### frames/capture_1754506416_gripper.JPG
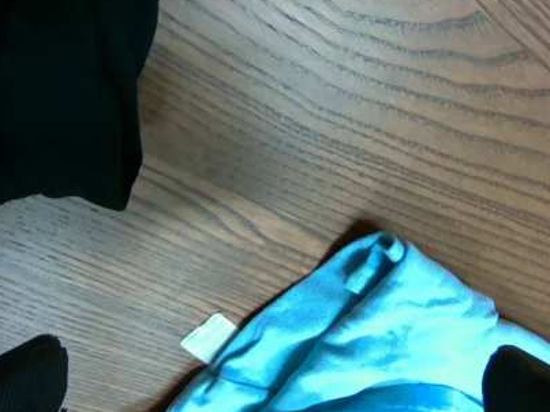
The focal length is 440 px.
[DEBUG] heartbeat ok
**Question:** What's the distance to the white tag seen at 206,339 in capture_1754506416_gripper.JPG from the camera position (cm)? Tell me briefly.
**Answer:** It's roughly 22.6 centimetres from the lens.

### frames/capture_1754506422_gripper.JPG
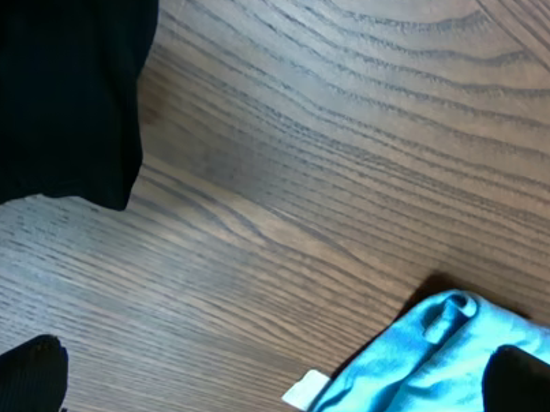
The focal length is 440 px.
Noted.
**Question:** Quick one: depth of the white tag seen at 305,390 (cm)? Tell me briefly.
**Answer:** Somewhere near 25.6 centimetres.

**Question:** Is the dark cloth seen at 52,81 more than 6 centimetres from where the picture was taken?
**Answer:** yes

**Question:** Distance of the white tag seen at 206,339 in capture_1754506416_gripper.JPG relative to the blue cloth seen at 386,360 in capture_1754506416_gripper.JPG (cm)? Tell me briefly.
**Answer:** Roughly 9.0 centimetres in a straight line.

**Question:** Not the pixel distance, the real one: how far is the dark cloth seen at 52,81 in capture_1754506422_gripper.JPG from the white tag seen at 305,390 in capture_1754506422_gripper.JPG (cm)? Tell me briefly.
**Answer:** 21.4 centimetres

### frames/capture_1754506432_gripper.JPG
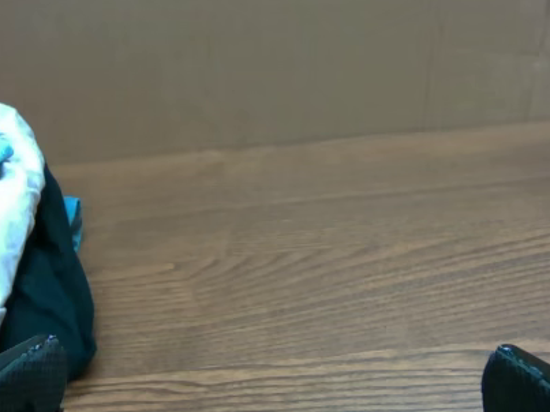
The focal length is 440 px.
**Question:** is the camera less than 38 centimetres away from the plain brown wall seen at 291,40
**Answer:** no

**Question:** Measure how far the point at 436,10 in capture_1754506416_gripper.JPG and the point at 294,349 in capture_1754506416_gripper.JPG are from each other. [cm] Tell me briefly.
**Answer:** About 17.1 centimetres.

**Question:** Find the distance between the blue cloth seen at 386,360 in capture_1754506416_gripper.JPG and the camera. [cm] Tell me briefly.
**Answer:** About 21.4 centimetres.

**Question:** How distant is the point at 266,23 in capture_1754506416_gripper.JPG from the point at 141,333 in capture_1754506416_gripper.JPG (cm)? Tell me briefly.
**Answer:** Looks like 15.3 centimetres.

